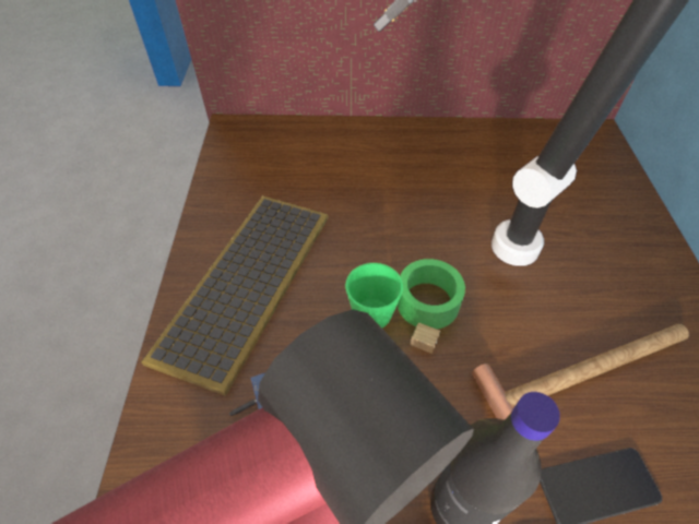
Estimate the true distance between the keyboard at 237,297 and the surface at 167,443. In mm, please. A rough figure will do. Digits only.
224
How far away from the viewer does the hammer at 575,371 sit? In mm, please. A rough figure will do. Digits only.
646
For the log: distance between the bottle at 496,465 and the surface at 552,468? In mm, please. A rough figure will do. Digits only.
260
